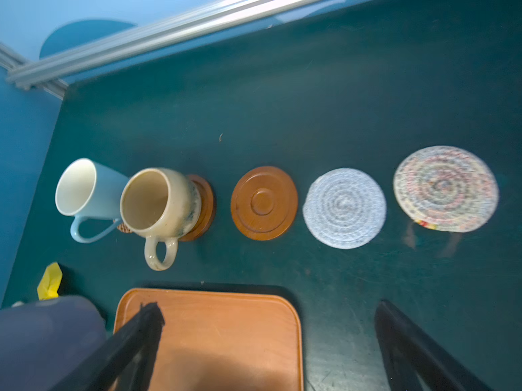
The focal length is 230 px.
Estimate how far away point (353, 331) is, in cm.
27.9
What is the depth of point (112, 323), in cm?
38.7
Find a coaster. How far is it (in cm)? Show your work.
Pixel: (344, 207)
Edges: (333, 246), (358, 170)
Span in pixels = sqrt((358 - 333)^2 + (246 - 170)^2) = 80 px
Physical span: about 10.7 cm
Depth = focal length * physical span / span in pixels = 230 * 10.7 / 80 = 30.8 cm
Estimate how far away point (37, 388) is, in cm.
12.8
